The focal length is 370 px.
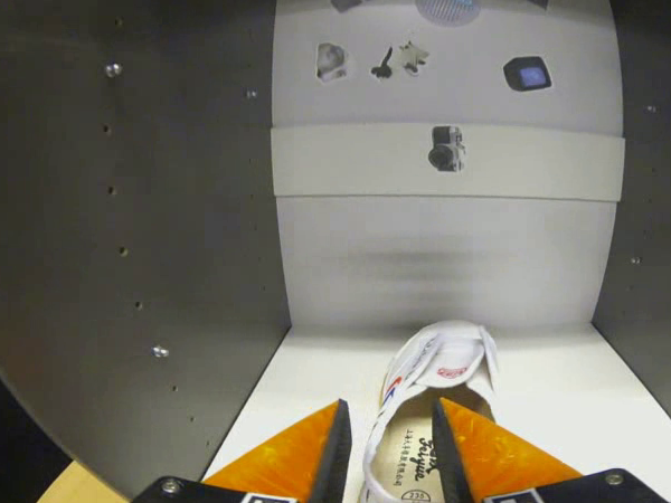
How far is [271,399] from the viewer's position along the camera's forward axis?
27.5 cm

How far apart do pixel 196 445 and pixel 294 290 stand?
0.22 meters

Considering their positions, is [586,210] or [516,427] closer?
[516,427]

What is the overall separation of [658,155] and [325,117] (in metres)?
0.30

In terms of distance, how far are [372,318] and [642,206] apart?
0.29 m

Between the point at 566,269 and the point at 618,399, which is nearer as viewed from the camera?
the point at 618,399

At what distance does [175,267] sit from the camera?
0.20 metres

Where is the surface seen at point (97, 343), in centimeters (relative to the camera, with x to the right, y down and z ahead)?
(-10.9, 4.6, 13.4)

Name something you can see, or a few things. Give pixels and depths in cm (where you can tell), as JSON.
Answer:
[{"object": "back wall", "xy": [440, 262], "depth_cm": 34.0}, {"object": "round grille", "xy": [447, 3], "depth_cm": 26.1}, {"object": "white shoe", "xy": [419, 429]}, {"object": "lighter horizontal band", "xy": [340, 163]}]

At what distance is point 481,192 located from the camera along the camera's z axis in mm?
309

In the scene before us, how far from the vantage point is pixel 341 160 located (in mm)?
328

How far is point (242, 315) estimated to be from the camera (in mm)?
284

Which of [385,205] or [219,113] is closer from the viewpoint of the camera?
[219,113]

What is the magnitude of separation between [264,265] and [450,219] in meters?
0.18

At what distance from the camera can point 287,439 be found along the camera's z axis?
0.11 meters

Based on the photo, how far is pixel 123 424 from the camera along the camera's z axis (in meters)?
0.14

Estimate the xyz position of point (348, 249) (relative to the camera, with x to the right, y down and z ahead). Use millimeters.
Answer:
(12, -2, 354)

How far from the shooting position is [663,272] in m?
0.20
